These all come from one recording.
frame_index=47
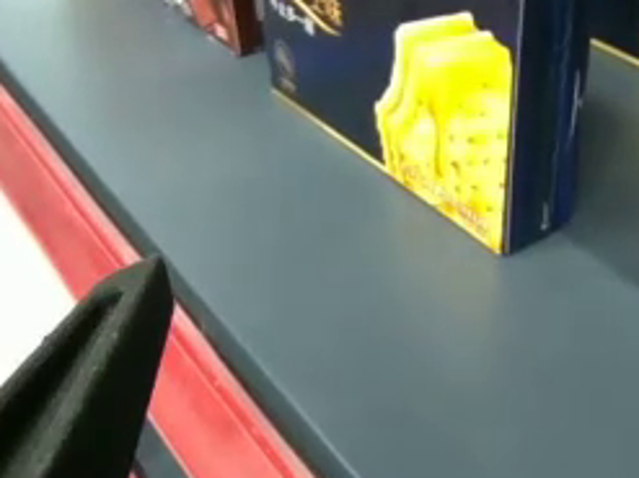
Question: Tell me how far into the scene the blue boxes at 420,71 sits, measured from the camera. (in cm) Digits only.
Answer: 30.6

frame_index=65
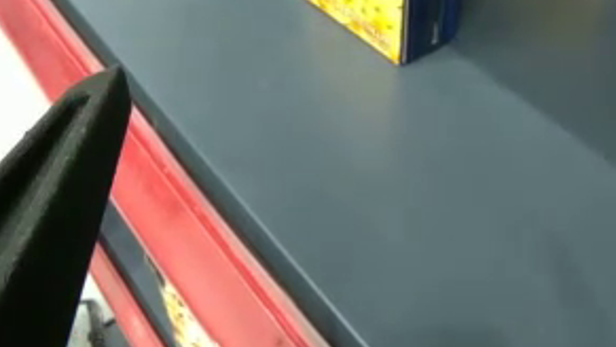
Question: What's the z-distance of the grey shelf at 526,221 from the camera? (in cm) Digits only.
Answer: 24.4

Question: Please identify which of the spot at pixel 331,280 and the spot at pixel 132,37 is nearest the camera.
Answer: spot at pixel 331,280

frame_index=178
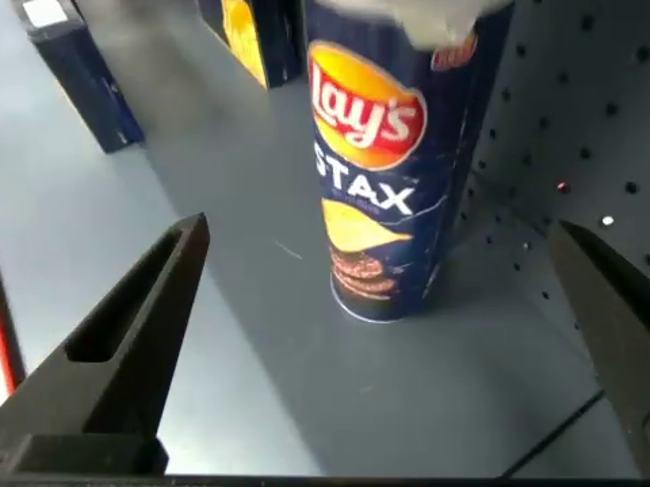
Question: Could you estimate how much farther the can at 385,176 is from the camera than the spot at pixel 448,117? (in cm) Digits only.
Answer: 2.3

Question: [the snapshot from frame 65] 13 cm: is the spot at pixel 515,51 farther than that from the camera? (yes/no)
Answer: yes

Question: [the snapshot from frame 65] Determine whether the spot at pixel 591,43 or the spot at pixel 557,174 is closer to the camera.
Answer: spot at pixel 557,174

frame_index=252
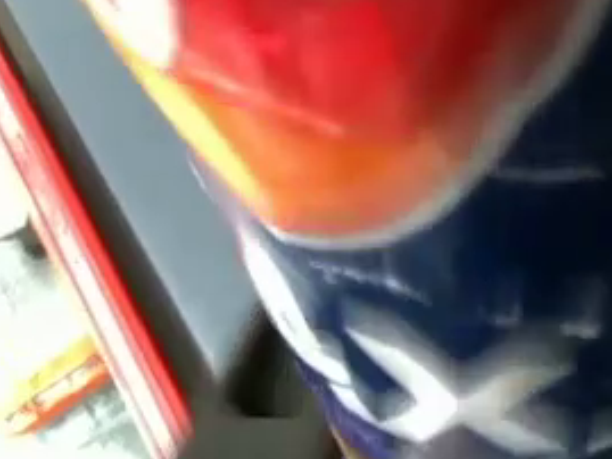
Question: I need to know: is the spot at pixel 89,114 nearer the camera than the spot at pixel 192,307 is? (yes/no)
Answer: no

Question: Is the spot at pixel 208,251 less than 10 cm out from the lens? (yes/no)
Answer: no

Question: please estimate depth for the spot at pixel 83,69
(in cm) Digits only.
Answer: 27.5

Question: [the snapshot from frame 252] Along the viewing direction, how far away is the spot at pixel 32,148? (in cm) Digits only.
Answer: 25.8

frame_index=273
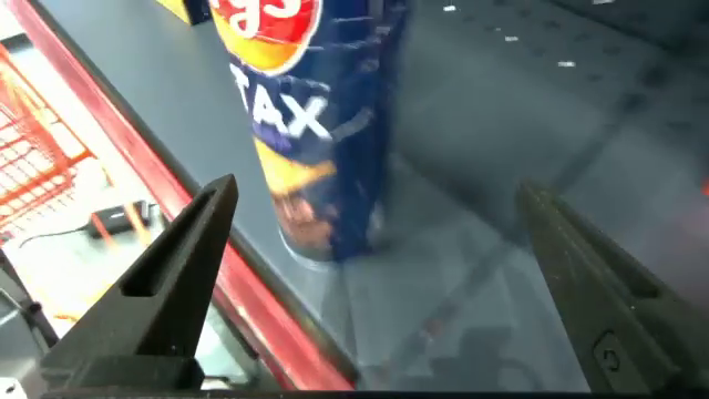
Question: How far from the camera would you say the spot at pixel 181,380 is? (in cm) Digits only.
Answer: 6.0

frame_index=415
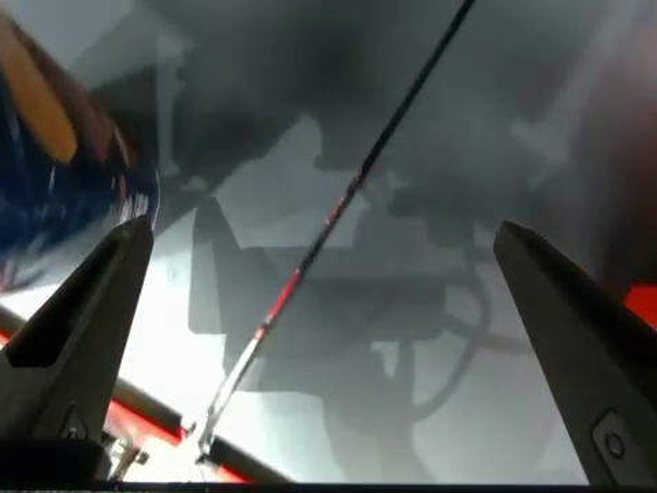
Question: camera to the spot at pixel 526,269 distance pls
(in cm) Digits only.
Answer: 10.9

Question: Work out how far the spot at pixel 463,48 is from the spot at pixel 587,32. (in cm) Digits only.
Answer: 6.1

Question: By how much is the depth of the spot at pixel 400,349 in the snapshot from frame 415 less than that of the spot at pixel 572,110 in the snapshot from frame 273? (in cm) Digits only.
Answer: 10.9

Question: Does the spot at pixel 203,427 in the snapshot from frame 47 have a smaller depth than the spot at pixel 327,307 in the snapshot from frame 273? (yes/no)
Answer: no

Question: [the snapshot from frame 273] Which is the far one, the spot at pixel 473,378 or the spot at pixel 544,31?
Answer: spot at pixel 544,31

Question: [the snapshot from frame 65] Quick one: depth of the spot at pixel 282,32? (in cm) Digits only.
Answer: 32.6

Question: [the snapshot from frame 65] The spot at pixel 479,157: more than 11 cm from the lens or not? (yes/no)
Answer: yes

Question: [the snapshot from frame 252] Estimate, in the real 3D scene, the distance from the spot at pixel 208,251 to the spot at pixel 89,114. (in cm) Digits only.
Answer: 7.3

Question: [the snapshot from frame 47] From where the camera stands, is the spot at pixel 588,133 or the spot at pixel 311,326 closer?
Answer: spot at pixel 311,326

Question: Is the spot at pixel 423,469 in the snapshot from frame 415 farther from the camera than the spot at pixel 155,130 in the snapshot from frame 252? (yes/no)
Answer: no

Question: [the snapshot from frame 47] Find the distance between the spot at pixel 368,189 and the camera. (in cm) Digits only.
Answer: 34.6

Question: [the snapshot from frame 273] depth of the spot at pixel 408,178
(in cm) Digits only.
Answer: 26.8

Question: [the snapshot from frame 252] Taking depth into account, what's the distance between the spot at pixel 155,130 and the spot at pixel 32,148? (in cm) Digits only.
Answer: 3.9

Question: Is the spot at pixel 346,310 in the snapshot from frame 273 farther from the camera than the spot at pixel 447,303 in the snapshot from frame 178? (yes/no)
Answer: no

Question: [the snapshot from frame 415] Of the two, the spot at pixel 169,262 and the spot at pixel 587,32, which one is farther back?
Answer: spot at pixel 587,32

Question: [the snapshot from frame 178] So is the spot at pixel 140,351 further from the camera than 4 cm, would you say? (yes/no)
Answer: yes

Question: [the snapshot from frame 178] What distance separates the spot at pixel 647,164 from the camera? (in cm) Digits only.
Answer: 15.8

